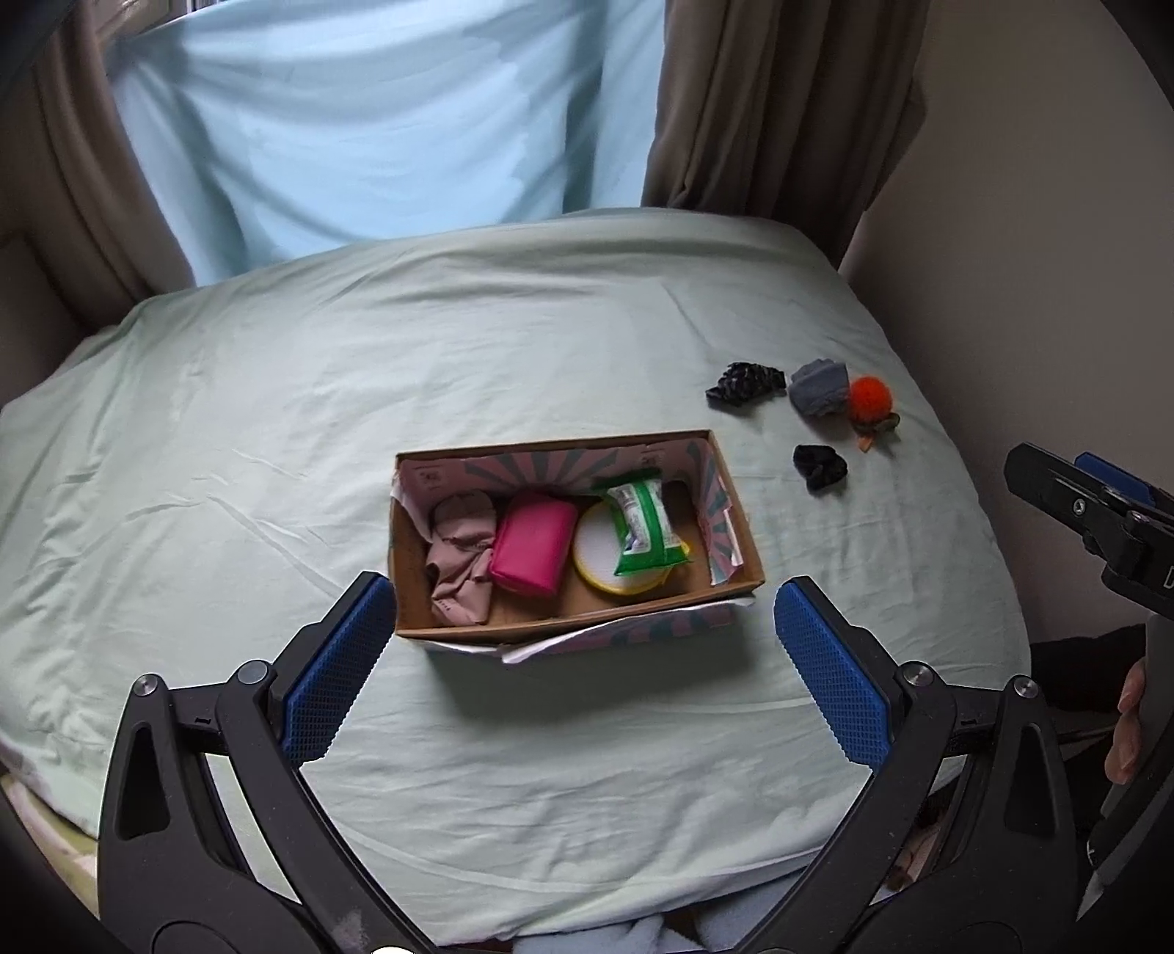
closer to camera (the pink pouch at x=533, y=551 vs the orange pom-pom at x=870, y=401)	the pink pouch
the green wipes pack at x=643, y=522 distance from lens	41.4 centimetres
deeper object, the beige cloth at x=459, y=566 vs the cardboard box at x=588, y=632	the beige cloth
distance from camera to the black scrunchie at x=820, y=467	50.2 centimetres
